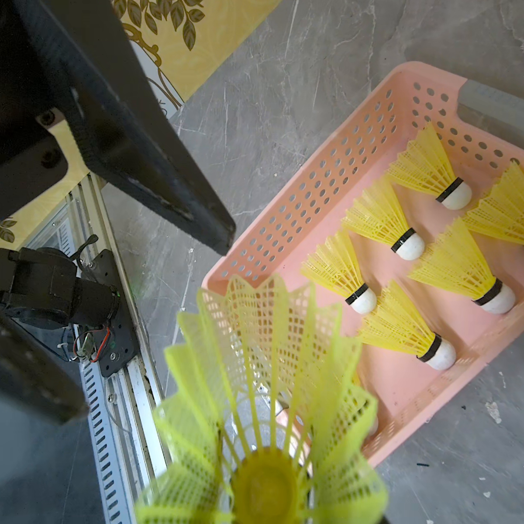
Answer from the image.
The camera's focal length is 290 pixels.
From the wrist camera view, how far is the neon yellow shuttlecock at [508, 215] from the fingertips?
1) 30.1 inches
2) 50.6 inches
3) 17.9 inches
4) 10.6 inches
4
